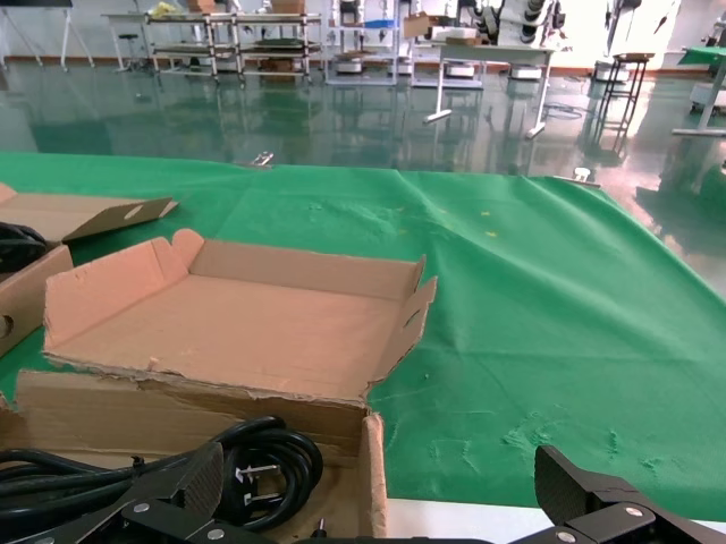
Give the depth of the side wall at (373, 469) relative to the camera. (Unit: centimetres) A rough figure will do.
Approximately 22 centimetres.

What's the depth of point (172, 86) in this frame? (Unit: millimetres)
It's about 4859 millimetres away.

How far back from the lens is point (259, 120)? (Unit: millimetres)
3827 millimetres.

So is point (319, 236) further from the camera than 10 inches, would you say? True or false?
true

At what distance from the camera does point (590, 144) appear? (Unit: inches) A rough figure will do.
It's 128 inches away.

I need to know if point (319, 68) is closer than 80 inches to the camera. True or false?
false

